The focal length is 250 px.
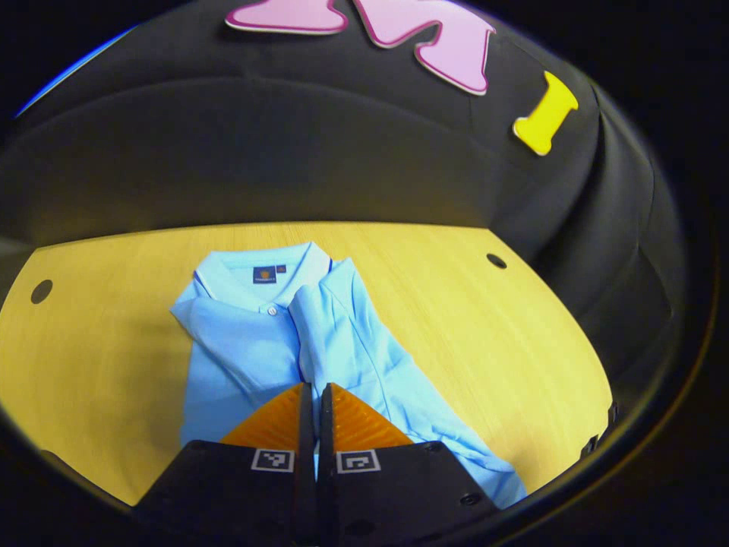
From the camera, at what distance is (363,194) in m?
0.359

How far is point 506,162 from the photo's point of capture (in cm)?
40.2

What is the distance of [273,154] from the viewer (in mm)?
243

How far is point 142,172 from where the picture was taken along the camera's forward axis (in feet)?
0.563

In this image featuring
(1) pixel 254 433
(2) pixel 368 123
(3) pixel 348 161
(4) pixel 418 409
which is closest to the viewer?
(1) pixel 254 433

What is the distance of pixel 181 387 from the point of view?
5.57 inches

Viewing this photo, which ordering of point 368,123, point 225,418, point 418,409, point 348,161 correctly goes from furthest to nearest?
point 348,161, point 368,123, point 418,409, point 225,418

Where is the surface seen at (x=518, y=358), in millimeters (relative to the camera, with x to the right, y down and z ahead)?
(215, 125, 264)

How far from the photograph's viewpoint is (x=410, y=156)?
0.320 metres

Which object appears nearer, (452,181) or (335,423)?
(335,423)

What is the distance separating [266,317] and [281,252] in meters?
0.115

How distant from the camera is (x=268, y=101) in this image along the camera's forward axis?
0.178 m

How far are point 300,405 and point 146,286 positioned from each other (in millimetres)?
248

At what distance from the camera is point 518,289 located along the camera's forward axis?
0.401m

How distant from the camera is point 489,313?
321 millimetres

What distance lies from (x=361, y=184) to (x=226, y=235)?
0.215 m

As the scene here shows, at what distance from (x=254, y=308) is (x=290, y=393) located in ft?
0.457

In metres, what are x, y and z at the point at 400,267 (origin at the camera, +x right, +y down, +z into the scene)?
(0.052, -0.011, 0.353)

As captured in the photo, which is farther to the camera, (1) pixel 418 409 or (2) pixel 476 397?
(2) pixel 476 397

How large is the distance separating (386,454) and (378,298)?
0.229m

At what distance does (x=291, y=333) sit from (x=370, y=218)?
27.5cm

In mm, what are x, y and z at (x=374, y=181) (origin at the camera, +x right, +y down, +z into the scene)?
(19, -155, 342)
